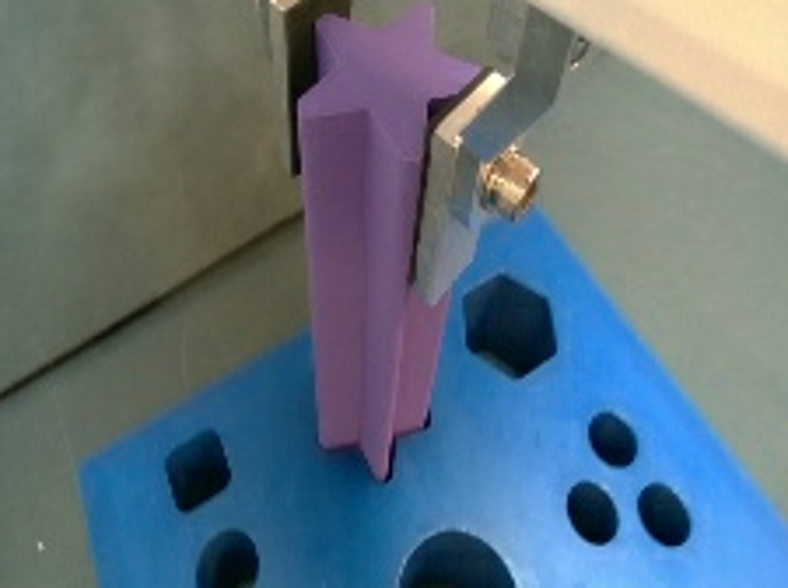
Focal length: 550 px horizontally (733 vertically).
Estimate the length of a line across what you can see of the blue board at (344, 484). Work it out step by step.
Real size ~ 26.0 cm
Edge pixels: (82, 484), (751, 484)
Apparent size = 751 - 82 = 669 px
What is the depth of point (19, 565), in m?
0.255
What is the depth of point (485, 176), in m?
0.111
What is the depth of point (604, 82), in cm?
39.6
